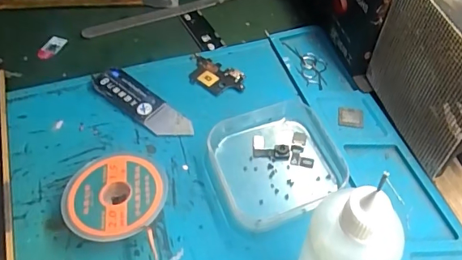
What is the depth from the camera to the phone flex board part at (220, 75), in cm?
28.2
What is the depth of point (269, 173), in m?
0.231
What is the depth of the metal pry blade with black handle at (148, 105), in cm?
26.0
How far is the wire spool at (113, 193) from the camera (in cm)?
21.6
